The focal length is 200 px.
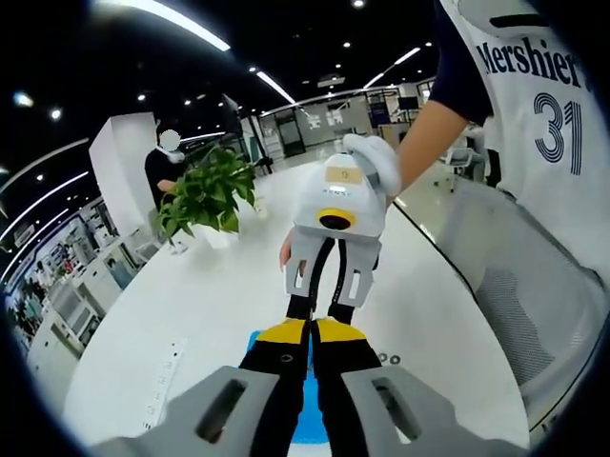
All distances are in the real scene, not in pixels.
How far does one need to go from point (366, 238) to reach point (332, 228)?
0.04 m

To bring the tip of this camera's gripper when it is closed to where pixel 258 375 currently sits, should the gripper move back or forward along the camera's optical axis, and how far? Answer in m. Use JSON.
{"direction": "back", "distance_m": 0.062}

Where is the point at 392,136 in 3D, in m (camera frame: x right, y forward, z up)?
(2.067, 4.310, 2.306)

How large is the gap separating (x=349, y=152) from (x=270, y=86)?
17.579 feet

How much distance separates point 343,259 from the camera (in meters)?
0.18

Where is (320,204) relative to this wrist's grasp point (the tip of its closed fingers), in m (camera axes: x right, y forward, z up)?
(0.004, 0.017, 0.075)

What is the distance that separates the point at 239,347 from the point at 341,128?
635.4 centimetres

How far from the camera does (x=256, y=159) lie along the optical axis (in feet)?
5.83

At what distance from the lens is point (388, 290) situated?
340mm

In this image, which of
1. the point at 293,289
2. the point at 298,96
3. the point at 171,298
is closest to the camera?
the point at 293,289

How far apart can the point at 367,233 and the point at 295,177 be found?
1.27 metres

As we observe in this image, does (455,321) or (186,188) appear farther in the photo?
(186,188)

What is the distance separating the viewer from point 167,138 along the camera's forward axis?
1.11m

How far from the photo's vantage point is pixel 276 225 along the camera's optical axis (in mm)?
736

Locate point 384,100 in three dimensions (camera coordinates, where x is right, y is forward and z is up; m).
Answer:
(2.362, 5.019, 4.032)

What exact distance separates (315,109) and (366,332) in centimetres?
641.9

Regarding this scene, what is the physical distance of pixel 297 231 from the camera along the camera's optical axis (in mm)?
187

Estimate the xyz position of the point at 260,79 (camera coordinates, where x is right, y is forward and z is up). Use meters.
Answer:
(-1.094, 3.543, 3.410)

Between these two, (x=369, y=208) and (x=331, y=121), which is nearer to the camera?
(x=369, y=208)

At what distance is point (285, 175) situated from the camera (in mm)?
1510

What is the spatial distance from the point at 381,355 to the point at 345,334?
0.21 metres

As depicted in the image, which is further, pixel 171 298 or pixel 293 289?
pixel 171 298

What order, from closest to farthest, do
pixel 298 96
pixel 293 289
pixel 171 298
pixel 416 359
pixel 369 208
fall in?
pixel 369 208
pixel 293 289
pixel 416 359
pixel 171 298
pixel 298 96

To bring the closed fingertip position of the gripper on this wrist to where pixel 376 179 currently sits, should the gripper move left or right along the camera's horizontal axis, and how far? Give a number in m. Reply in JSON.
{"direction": "right", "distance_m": 0.046}

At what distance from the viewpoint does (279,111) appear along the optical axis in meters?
5.49

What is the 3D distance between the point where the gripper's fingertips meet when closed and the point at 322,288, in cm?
29.1

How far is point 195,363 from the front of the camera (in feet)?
0.91
